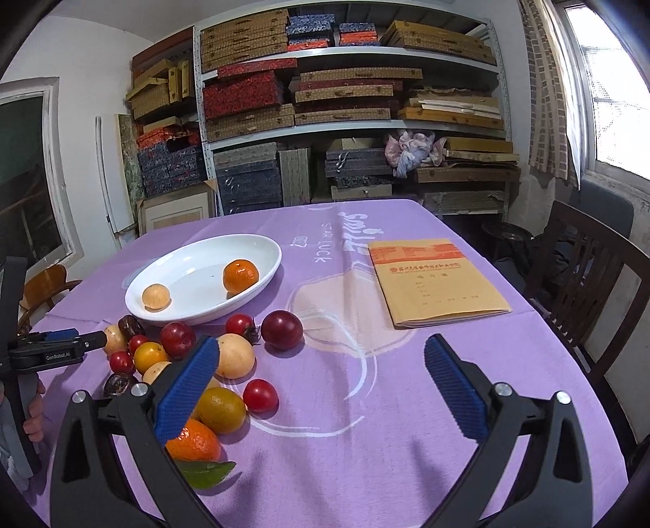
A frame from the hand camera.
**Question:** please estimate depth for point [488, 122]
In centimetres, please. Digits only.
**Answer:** 104.3

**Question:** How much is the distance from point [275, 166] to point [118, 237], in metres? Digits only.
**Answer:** 1.141

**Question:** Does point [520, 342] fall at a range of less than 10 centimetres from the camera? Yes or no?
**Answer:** no

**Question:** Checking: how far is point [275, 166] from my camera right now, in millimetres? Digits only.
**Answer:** 1333

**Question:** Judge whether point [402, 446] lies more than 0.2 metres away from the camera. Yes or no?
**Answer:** no

